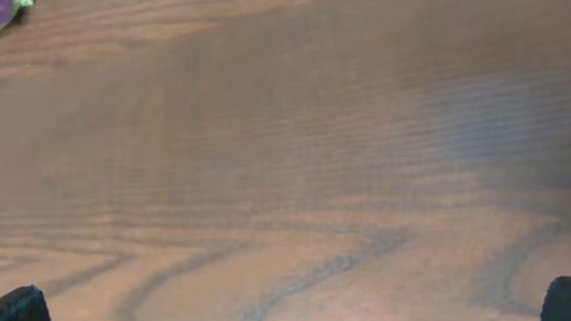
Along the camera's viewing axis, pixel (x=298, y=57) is 14.1 inches out.
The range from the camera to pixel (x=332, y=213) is 12.2 inches.
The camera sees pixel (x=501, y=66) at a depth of 11.6 inches.
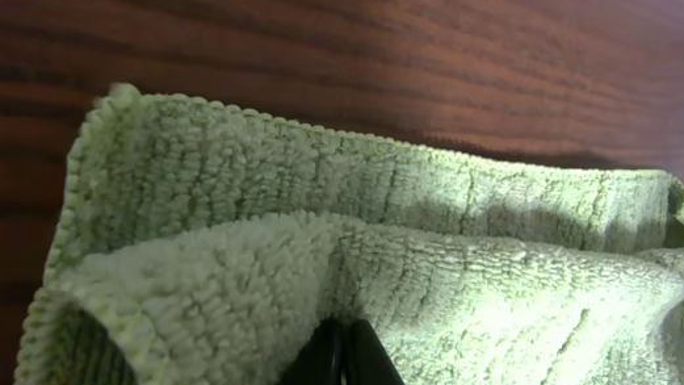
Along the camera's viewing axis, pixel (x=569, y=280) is 5.1 inches out.
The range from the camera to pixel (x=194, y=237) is 2.8 inches.
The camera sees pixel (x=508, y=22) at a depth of 4.8 inches.
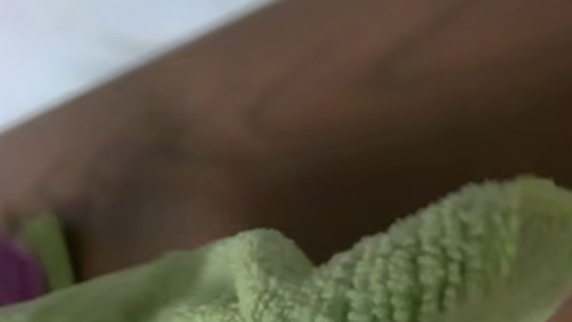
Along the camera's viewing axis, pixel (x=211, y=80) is 18.1 inches out.
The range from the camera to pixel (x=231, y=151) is 16.5 inches.
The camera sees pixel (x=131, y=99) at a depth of 20.7 inches.
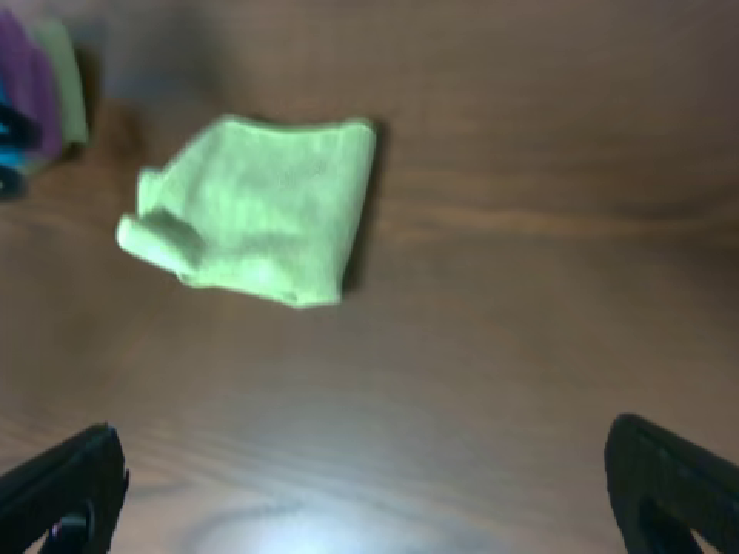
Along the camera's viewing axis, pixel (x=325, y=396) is 12.9 inches out.
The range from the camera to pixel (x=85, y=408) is 14.8 inches.
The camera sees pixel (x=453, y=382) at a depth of 12.2 inches.
